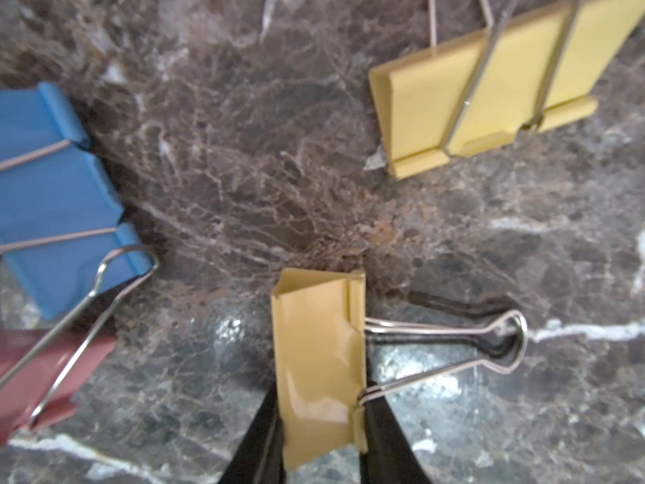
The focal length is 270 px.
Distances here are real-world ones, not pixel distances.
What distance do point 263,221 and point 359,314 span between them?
3.9cm

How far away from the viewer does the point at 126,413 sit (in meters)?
0.103

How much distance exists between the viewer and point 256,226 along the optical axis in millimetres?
84

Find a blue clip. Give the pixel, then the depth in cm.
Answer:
(38, 192), 6.9 cm

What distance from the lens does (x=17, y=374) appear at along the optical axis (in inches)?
2.51

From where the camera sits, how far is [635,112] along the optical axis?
2.87 inches

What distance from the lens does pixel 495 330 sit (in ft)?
0.295

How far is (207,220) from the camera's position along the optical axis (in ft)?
0.275

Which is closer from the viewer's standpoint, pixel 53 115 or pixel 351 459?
pixel 53 115

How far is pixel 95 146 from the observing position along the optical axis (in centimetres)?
7.9

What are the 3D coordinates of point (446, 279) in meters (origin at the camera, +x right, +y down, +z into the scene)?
(0.040, 0.011, 0.086)

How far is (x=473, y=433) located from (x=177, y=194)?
0.422 ft

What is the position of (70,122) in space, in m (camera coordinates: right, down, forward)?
(-0.066, -0.029, 0.071)

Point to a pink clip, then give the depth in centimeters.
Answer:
(10, 378), 6.3 centimeters

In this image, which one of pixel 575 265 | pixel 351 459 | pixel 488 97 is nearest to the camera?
pixel 488 97

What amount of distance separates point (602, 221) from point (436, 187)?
0.051m

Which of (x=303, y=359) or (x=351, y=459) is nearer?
(x=303, y=359)

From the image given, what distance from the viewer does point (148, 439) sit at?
106mm

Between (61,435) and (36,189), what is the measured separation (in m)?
0.096

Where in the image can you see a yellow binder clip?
[314, 335]
